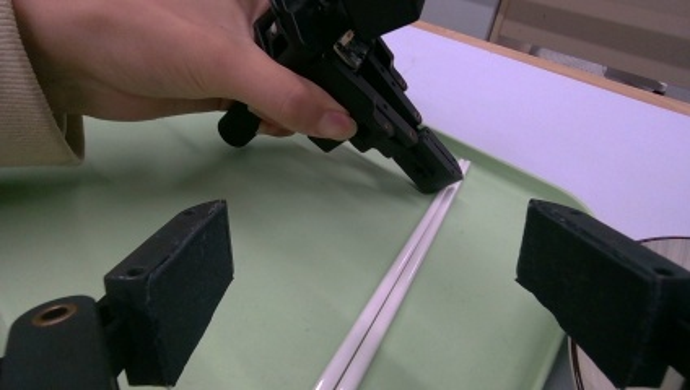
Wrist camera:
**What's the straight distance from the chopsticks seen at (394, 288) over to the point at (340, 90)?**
roughly 9.9 cm

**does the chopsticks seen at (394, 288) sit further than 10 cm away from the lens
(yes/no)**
yes

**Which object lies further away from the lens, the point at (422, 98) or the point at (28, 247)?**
the point at (422, 98)

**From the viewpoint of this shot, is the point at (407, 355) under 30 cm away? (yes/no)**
yes

